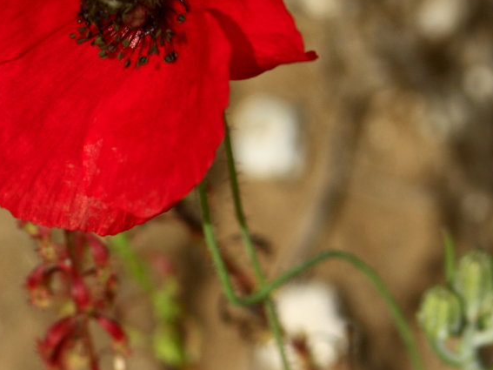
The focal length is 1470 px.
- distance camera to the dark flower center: 201 millimetres
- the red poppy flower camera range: 212 millimetres
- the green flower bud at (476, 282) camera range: 223 millimetres
